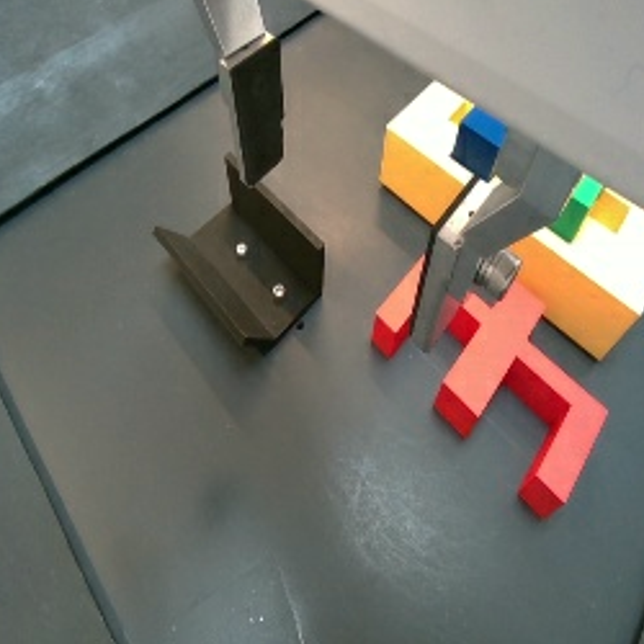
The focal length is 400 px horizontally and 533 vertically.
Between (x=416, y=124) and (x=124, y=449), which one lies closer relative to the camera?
(x=124, y=449)

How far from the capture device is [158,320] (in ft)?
1.115

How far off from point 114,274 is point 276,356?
0.164 meters

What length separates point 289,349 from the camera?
1.086ft

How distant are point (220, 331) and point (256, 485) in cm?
10.5

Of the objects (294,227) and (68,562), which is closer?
(68,562)

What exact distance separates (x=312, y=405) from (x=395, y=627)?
124 millimetres

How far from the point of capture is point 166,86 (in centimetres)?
45.1

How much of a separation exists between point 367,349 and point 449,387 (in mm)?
73

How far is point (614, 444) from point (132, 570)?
349mm

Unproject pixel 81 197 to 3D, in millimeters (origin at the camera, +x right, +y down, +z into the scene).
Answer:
(-245, -95, 401)

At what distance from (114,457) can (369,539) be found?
7.39 inches

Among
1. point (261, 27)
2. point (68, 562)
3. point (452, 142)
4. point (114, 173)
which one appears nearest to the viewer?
point (261, 27)

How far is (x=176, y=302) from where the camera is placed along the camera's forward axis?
0.348 m

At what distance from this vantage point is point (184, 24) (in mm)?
461

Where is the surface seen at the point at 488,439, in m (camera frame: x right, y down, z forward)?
(0.124, 0.066, 0.301)

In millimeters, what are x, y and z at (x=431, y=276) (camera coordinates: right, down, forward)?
(34, -10, 124)

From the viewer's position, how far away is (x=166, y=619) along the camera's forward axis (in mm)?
247

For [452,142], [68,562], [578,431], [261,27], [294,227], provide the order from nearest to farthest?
[261,27], [68,562], [578,431], [294,227], [452,142]

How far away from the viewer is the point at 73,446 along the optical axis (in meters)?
0.292

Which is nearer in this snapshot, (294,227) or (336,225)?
(294,227)

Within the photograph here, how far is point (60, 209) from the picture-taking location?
393 millimetres

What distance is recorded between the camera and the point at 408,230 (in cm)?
38.8
